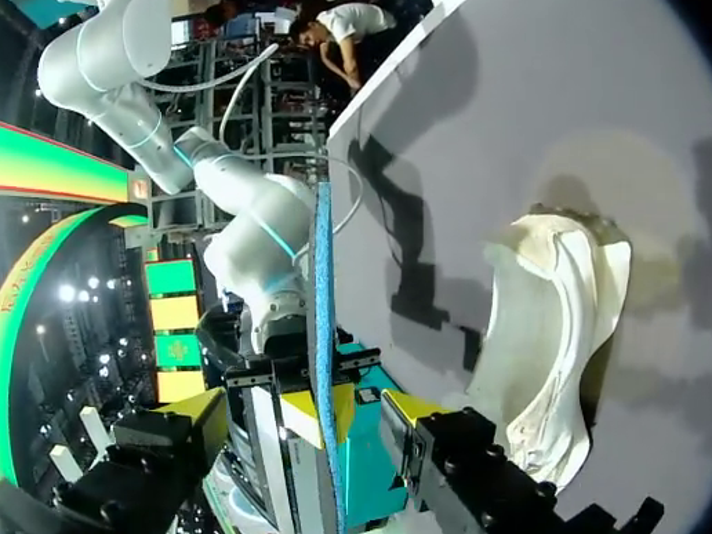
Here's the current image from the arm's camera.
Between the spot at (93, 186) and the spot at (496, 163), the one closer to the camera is the spot at (496, 163).
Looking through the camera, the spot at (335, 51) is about 1.7 m away.
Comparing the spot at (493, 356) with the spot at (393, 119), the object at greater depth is the spot at (393, 119).
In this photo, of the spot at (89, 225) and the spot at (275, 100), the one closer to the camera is the spot at (275, 100).
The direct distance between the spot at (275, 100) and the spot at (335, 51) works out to 0.8 m.
